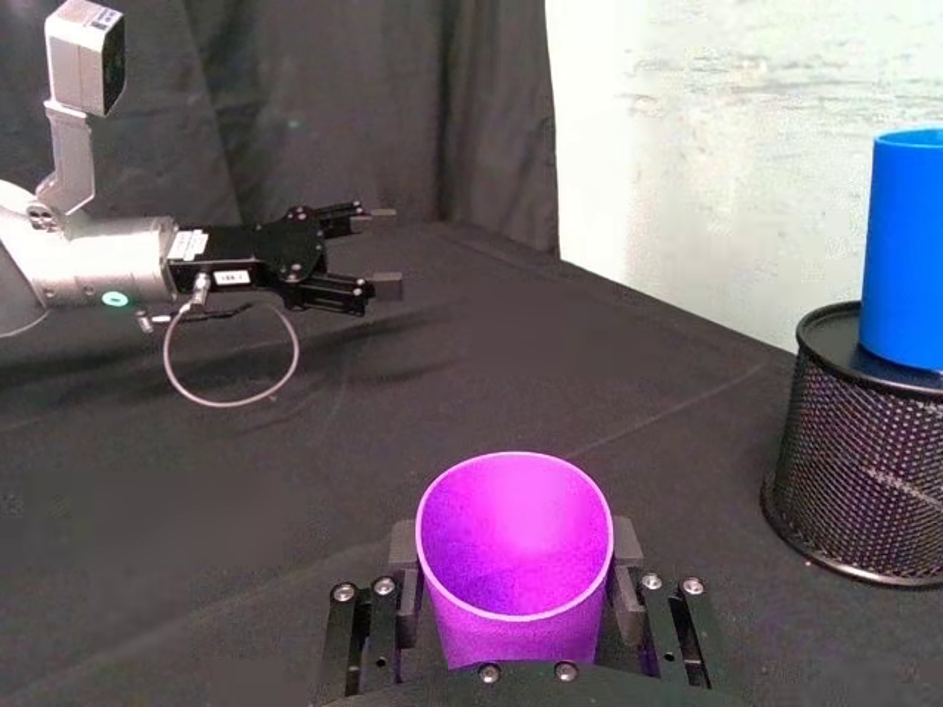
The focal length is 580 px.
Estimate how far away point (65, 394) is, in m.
0.48
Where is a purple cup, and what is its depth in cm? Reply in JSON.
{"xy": [512, 523], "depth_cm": 17.5}
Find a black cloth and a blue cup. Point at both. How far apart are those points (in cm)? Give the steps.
Black cloth: pixel (179, 536), depth ~ 31.3 cm
Blue cup: pixel (902, 298), depth ~ 21.6 cm
Difference in the image plane ~ 34.2 cm
Depth difference = 31.3 - 21.6 = 9.7 cm
Total distance = sqrt(difference in the image plane**2 + depth difference**2) = sqrt(34.2**2 + 9.7**2) = 35.5 cm
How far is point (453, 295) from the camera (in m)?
0.61
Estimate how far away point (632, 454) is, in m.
0.34
